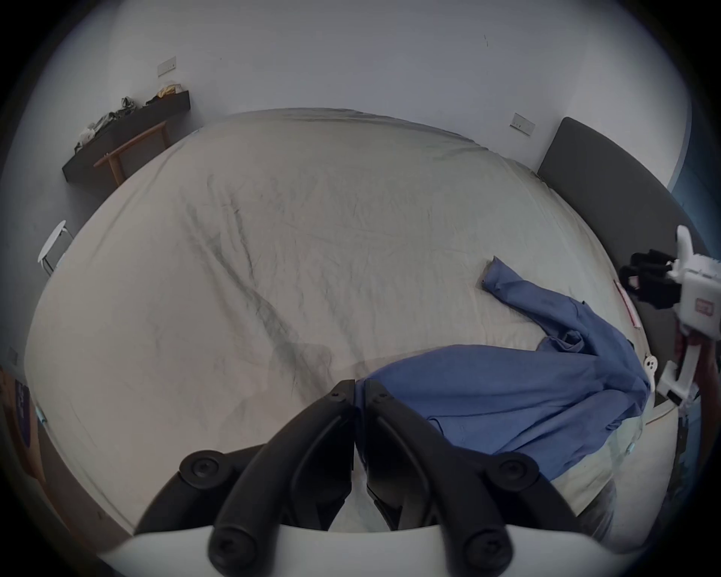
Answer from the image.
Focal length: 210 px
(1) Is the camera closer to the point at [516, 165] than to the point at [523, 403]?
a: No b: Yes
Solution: a
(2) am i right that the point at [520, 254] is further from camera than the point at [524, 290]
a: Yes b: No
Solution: a
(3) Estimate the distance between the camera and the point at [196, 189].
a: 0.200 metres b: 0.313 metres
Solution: b
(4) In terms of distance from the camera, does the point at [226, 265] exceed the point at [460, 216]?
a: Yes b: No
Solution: b
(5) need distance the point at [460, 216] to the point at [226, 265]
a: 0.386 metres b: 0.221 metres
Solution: a
